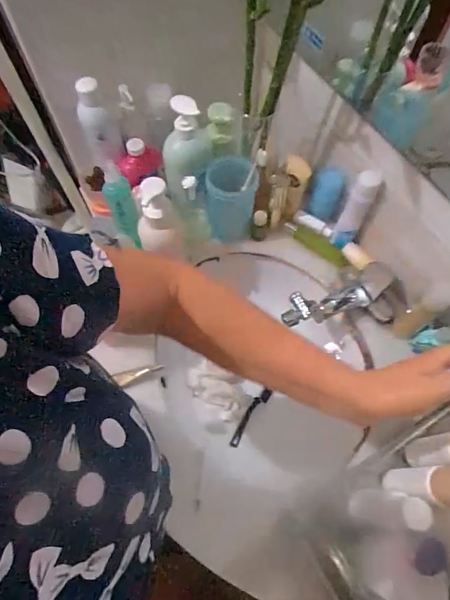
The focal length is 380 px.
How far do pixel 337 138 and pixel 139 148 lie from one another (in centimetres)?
34.3

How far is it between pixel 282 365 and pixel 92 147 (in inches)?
20.61

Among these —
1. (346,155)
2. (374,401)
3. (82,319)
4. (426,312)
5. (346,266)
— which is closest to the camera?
(82,319)

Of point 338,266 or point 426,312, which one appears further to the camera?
point 338,266

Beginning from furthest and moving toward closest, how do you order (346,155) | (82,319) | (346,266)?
(346,266) → (346,155) → (82,319)

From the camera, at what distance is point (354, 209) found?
0.644m

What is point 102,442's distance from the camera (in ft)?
0.889

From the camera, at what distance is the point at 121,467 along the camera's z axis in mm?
276

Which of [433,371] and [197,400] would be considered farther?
[197,400]

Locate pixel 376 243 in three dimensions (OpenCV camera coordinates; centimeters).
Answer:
(25.4, -9.4, 63.3)

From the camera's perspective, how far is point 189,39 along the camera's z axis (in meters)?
0.655

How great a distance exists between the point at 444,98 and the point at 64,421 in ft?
3.028

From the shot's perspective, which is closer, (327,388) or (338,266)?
(327,388)

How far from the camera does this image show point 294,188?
68.5 cm

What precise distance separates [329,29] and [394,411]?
0.724m

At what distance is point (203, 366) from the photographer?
0.725 metres

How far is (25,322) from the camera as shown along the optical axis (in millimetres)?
229

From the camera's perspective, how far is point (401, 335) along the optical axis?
0.622 metres

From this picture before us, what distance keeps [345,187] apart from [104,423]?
0.548 metres

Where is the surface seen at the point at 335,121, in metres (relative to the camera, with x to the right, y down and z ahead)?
(0.186, -0.299, 0.633)

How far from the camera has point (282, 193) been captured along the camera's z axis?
0.701 metres

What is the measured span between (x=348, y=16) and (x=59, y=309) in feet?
2.439

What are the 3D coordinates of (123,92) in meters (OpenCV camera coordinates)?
(-0.172, -0.351, 0.638)
